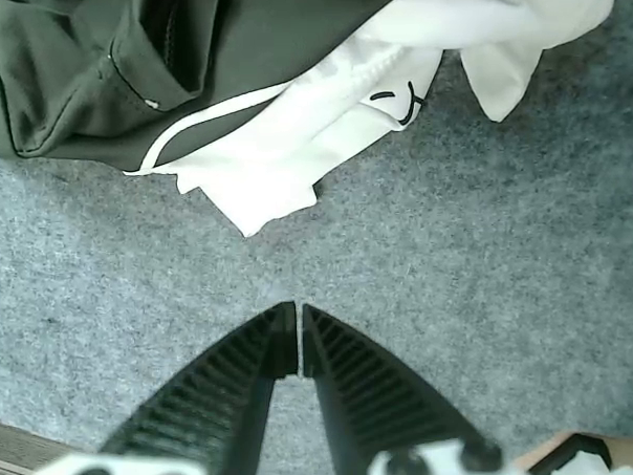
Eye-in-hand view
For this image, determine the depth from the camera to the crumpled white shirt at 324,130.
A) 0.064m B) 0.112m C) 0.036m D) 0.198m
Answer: D)
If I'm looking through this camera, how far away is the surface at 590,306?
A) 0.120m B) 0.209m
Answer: B)
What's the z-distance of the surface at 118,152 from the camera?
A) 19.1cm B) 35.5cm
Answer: A)
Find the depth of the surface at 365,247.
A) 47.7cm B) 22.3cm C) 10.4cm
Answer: B)
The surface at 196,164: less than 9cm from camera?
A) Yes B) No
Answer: B)
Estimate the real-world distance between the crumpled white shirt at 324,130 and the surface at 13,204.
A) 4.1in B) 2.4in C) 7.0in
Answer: C)
